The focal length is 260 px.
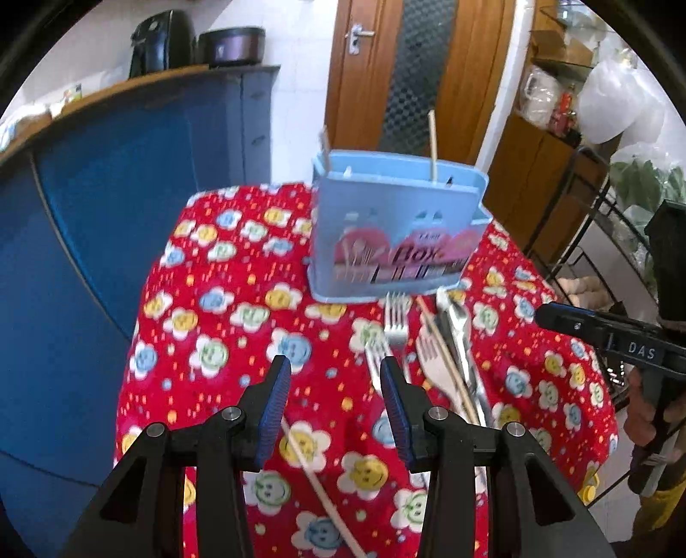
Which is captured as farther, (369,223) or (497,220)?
(497,220)

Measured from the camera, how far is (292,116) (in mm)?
1185

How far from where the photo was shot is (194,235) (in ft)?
1.096

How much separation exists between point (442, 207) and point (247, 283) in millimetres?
220

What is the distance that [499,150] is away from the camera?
101.5 centimetres

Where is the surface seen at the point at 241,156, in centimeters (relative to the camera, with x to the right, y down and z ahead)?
(-41.0, -58.4, 96.7)

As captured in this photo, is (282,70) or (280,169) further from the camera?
(280,169)

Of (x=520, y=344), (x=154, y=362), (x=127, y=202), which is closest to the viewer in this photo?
(x=154, y=362)

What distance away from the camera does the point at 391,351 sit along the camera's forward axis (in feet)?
0.777

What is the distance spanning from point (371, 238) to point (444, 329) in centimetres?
12.1

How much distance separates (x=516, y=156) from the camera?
87.8 centimetres

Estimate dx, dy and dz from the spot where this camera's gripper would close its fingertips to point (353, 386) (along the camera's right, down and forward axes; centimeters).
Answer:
(1.4, 4.4, 8.5)

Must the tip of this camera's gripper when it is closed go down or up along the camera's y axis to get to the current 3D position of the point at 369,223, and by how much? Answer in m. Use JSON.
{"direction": "up", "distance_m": 0.093}

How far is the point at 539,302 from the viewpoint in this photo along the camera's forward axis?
30.3 centimetres

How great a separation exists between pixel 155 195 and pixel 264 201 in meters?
0.366

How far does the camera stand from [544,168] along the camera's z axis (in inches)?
27.83

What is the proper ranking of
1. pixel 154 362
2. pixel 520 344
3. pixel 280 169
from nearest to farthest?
pixel 154 362 < pixel 520 344 < pixel 280 169

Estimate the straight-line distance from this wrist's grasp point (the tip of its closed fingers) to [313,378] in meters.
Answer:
0.095

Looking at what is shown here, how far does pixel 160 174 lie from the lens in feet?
1.648

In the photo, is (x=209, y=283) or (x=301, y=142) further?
(x=301, y=142)

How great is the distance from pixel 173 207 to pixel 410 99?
120.0 centimetres

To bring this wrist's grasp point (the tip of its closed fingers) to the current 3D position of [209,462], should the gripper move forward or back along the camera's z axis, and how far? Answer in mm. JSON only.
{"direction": "back", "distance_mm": 78}

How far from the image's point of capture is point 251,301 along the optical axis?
274 mm

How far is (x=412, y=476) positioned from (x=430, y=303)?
18.3 centimetres

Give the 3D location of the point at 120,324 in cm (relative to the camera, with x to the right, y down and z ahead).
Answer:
(-49.9, 7.1, 45.4)

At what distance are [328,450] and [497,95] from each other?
1.623m

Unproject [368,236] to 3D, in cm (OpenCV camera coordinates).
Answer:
(2.7, -4.9, 22.5)
